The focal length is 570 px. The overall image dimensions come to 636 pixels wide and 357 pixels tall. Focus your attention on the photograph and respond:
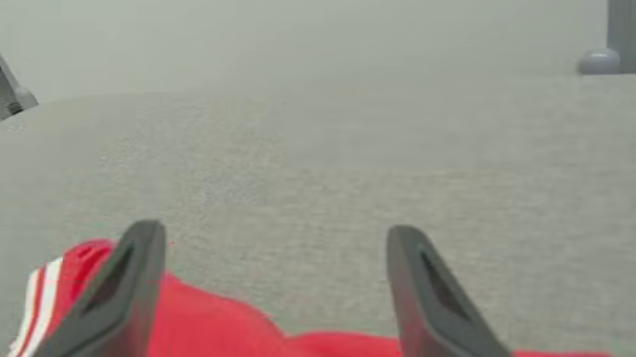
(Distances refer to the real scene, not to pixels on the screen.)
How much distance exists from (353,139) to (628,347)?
19.5cm

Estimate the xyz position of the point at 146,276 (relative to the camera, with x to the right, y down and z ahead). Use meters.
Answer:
(-0.028, 0.016, 0.092)

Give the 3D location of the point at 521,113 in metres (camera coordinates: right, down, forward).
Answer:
(0.109, -0.035, 0.316)

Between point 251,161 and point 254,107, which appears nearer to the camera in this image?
point 251,161

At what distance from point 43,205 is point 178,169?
9.3 cm

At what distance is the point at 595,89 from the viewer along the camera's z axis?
31.8 cm

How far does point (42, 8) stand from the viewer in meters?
0.91

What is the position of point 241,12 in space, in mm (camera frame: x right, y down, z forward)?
(-100, -218, 754)

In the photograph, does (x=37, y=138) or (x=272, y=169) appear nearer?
(x=272, y=169)

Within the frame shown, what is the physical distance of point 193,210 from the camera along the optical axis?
0.31 metres

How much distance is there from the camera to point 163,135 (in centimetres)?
42.1

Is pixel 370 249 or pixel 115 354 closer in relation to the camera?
pixel 115 354

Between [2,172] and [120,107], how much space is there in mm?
117

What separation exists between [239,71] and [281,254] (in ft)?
1.95

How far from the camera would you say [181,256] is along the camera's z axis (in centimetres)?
27.5

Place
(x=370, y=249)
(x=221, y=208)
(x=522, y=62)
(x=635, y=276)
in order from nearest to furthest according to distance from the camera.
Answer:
(x=635, y=276)
(x=370, y=249)
(x=221, y=208)
(x=522, y=62)

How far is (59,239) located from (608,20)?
1.790 feet

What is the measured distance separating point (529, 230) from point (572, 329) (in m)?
0.05

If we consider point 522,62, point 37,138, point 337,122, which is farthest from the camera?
point 522,62

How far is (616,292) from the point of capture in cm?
19.7

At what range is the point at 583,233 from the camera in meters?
0.22

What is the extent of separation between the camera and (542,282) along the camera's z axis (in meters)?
0.21

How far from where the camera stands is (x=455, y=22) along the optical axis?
0.65m
